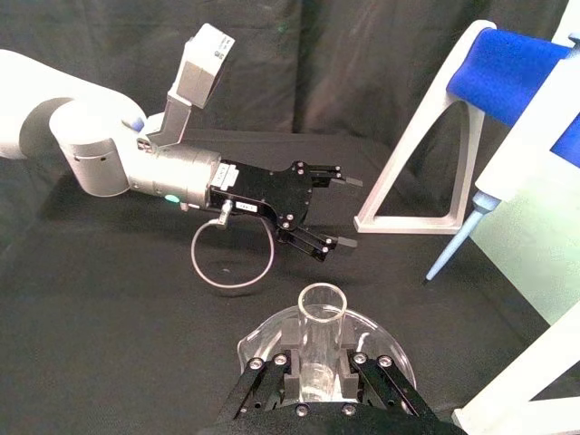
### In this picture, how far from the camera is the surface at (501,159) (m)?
0.271

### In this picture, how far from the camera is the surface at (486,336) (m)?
0.382

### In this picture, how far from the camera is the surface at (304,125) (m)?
0.770

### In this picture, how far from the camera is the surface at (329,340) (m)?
0.140

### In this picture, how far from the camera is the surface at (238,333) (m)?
0.346

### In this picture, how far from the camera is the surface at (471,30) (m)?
0.373

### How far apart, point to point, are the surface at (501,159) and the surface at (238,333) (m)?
0.273

